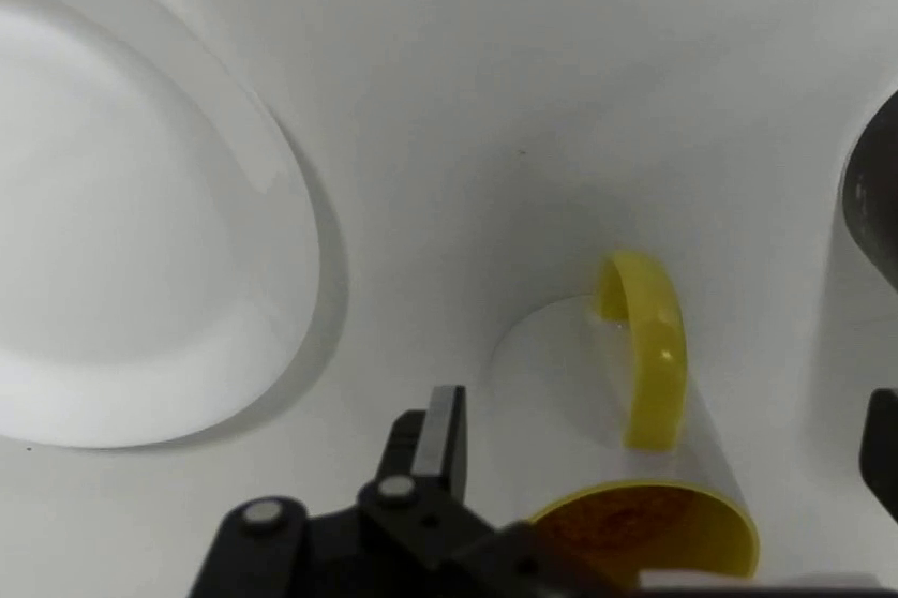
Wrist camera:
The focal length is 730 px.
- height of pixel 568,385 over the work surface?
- Its height is 2.0 inches.
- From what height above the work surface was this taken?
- It's 9.4 inches up.
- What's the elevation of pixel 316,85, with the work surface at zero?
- It's 0.0 inches up.
